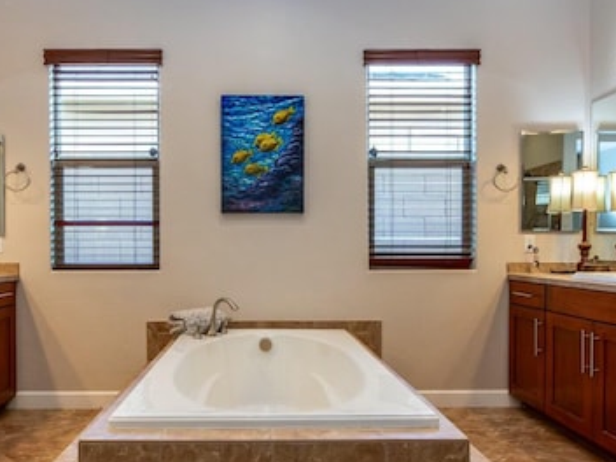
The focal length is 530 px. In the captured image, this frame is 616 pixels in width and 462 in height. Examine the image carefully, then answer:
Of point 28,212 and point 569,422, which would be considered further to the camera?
point 28,212

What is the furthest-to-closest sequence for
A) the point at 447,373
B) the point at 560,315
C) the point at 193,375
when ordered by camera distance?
1. the point at 447,373
2. the point at 560,315
3. the point at 193,375

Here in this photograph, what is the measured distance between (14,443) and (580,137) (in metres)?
3.76

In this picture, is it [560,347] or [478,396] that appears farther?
[478,396]

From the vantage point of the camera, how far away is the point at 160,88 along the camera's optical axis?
3.30 m

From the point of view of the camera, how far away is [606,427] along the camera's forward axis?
8.03ft

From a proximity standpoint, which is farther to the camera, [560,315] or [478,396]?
[478,396]

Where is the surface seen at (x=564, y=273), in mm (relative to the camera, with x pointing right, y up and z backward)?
(1573, -271, -3310)

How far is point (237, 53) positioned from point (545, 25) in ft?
6.47

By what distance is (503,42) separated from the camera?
3471 millimetres

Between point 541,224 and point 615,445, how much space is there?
1.45m

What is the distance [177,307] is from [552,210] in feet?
7.97

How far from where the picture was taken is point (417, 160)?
3.43 m

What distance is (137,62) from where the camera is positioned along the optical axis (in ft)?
10.7

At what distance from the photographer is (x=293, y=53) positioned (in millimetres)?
3351

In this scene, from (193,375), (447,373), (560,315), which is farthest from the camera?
(447,373)

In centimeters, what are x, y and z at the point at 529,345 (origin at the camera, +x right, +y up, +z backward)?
(130, -68, -314)

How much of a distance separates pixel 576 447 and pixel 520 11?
2.62 metres

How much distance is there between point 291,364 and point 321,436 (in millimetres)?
1381

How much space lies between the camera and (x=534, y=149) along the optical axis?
3449 mm

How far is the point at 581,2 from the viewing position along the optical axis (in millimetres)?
3529

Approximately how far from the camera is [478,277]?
11.1ft

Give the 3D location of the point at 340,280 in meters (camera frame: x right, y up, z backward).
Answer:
(0.20, -0.32, -3.33)
